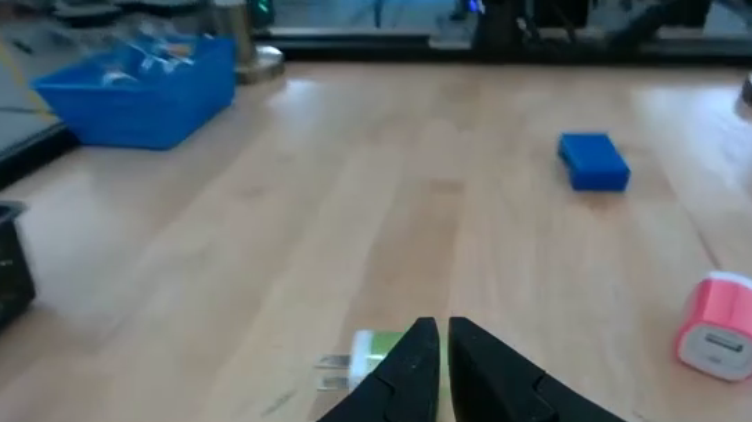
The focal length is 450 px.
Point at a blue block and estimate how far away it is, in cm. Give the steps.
Position in the image: (597, 168)
Edges: (564, 161), (623, 161)
Size in pixels = 623 - 564 = 59 px
Actual size: about 3.8 cm
Depth = focal length * actual size / size in pixels = 450 * 3.8 / 59 = 29.0 cm
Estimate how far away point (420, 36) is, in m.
0.571
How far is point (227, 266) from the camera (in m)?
0.255
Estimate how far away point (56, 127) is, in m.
0.385
